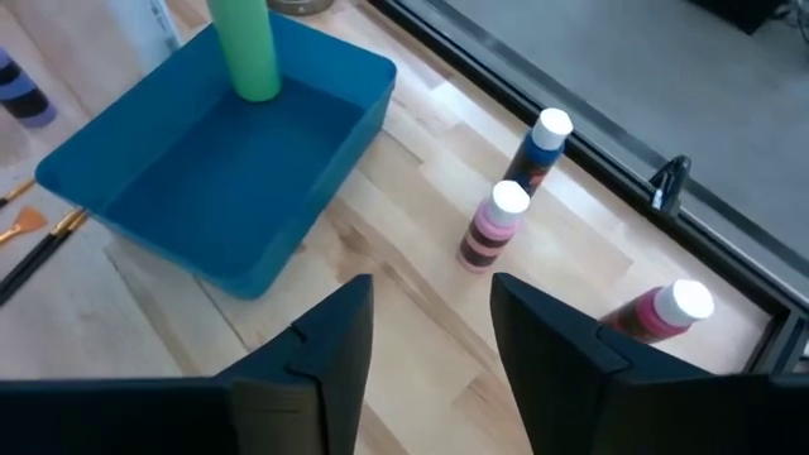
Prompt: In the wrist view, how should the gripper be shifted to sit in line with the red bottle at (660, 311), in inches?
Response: Right 6.4 inches, down 3.8 inches.

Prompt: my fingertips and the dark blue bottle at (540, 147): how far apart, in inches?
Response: 10.5 inches.

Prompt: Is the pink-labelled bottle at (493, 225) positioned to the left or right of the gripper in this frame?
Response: Right.

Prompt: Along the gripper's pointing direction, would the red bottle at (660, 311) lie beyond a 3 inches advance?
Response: Yep.

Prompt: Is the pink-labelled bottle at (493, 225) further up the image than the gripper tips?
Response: Yep.

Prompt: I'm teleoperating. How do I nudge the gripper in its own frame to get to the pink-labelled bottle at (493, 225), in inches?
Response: Right 2.2 inches, down 2.0 inches, forward 7.2 inches.

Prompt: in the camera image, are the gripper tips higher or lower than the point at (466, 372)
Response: Higher.

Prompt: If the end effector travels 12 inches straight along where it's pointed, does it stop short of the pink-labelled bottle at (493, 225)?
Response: Nope.

